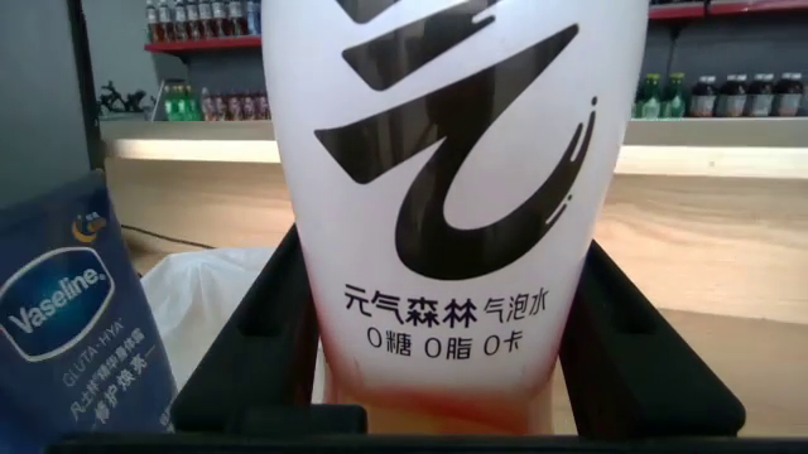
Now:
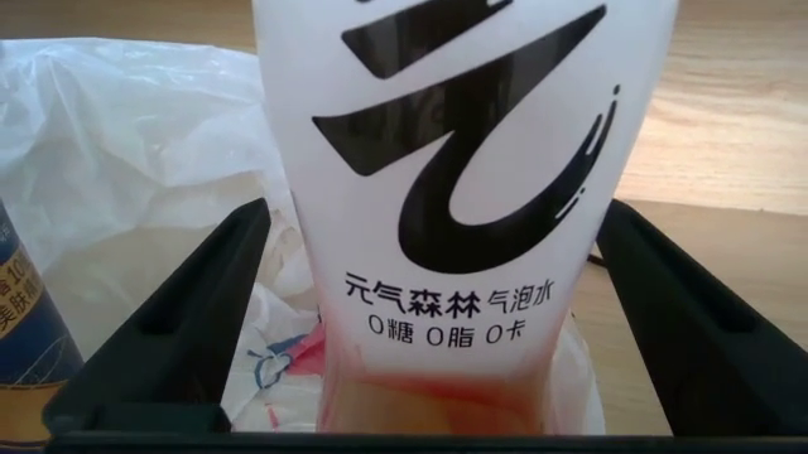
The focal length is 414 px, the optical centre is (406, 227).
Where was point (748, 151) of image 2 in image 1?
[743, 268]
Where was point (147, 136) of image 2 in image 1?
hidden
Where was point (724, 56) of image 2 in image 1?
[710, 193]
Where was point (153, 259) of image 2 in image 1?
hidden
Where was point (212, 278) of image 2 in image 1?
on the gripper
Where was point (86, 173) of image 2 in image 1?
hidden
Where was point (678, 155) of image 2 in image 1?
[681, 269]
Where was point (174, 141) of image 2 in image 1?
hidden
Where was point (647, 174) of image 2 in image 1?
[654, 284]
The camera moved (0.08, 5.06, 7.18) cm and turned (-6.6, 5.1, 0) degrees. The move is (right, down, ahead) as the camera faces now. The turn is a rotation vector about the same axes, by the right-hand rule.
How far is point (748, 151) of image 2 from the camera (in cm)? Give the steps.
Match in image 1: (743, 268)
Lens distortion: small
Without the rotation = (743, 268) rotated by (6.6, -5.1, 0) degrees = (684, 219)
Shift in y = 219 - 151 = 68 px
Pixels from centre = 219 - 227 = -8 px
Depth = (focal length · move down - pixels from centre · move ahead) / shift = (414 · 5.06 - (-8) · 7.18) / 68 = (2094.84 - (-57.44)) / 68 = 2152.28 / 68 = 31.7 cm
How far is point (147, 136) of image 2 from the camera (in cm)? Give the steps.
Match in image 1: hidden, so can't triangulate
Depth by eye ≈ 17.3 cm
